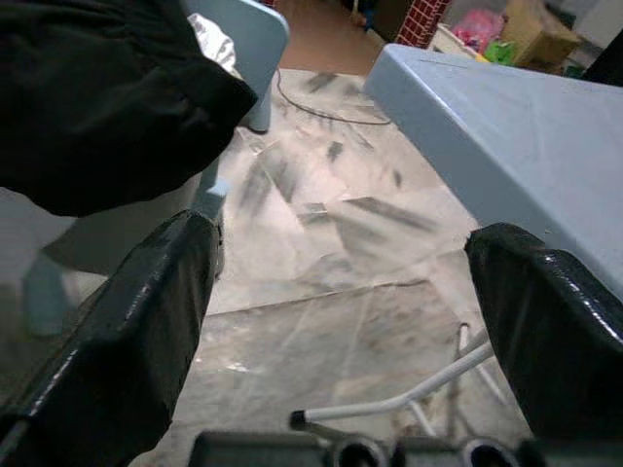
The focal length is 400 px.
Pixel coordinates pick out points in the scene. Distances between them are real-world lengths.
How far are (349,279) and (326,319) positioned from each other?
0.532 feet

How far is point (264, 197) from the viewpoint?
49.39 inches

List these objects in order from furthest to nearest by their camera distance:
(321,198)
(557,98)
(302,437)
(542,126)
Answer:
(321,198) > (557,98) > (542,126) > (302,437)

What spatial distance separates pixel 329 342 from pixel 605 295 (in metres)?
0.95

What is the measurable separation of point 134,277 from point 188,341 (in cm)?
2.1

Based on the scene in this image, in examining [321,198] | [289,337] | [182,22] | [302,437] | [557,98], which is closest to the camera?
[302,437]

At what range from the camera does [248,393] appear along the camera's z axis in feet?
2.77

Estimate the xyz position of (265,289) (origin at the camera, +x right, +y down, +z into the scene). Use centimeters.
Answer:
(-11.7, 15.2, 102.6)

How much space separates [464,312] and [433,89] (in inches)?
39.87

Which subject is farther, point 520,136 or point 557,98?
point 557,98

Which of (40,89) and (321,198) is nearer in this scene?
(40,89)

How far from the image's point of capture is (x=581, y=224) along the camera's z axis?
9.69 inches

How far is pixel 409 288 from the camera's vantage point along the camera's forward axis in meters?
1.19

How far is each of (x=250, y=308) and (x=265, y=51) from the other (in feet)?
1.93

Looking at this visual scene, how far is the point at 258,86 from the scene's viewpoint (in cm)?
68.9

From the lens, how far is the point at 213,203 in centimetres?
79.7

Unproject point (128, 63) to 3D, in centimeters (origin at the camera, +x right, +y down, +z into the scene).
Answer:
(-18.0, -16.5, 39.4)

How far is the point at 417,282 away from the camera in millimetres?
1212

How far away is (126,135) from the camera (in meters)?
0.36

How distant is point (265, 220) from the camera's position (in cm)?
119.0

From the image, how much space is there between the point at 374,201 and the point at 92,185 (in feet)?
3.73

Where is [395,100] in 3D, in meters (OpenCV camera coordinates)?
(0.072, -0.111, 0.338)

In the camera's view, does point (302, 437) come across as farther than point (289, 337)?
No
